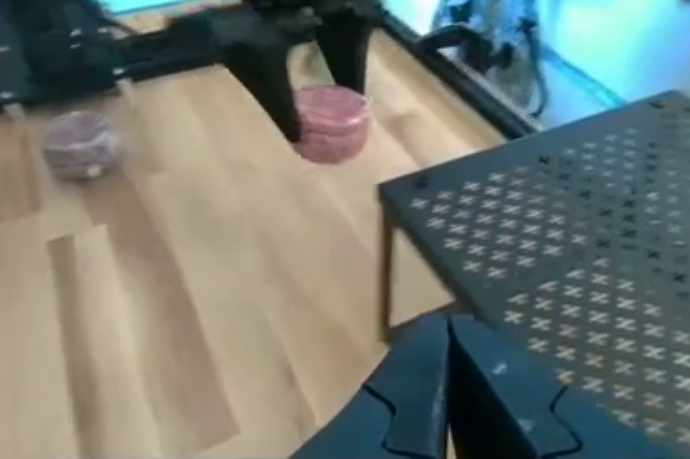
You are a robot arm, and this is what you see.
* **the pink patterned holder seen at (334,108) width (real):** 4.9 centimetres
